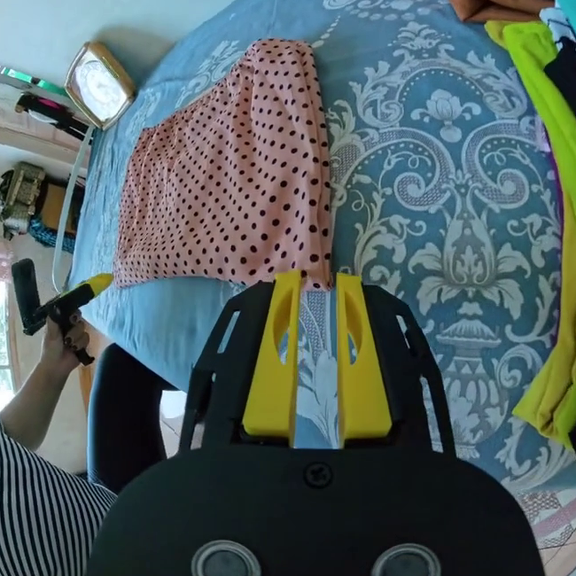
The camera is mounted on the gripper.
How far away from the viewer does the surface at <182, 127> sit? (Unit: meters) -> 0.509 meters
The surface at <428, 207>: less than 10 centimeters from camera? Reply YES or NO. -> NO
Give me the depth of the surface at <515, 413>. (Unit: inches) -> 5.9 inches
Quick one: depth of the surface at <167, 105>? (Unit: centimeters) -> 65.0 centimeters
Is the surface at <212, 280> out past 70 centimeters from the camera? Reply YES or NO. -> NO
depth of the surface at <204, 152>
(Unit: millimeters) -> 429 millimeters
